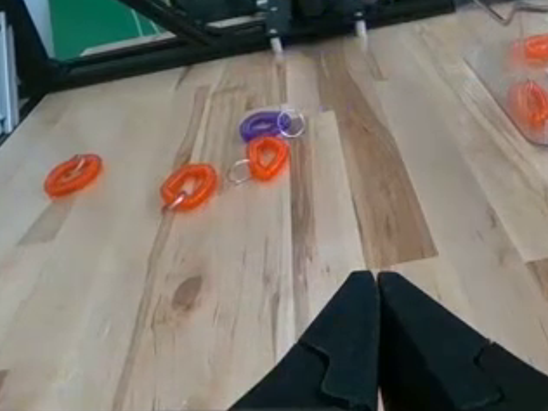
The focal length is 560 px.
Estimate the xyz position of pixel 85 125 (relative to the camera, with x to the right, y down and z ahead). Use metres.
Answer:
(-0.212, -0.091, 0.661)

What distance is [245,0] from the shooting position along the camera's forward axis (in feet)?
3.29

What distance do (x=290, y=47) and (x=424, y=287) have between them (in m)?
0.50

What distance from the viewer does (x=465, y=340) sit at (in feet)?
0.24

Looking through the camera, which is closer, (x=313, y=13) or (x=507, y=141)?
(x=507, y=141)

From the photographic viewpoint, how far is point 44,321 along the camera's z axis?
0.37 m

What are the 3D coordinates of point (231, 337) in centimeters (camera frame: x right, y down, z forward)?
(-2.3, 7.3, 31.7)

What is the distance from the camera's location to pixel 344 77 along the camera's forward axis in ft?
1.99

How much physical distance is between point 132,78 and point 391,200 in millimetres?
495

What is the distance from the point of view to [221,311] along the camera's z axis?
0.34 meters

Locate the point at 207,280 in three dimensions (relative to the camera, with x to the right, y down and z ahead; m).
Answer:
(-0.041, 0.047, 0.366)

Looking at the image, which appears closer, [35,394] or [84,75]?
[35,394]

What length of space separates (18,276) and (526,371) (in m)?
0.41

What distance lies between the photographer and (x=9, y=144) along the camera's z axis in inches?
26.09

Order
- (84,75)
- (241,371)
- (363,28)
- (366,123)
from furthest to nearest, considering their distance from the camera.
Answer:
1. (84,75)
2. (363,28)
3. (366,123)
4. (241,371)

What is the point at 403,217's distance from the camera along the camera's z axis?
0.37 metres

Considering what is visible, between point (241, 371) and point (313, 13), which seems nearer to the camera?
point (241, 371)

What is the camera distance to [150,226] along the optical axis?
1.439ft

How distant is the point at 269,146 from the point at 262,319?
205 millimetres

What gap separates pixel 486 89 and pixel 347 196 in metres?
0.20

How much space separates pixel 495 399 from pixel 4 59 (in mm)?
761

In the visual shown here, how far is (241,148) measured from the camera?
0.51 meters

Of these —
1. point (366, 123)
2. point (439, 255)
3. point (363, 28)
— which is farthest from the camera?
point (363, 28)
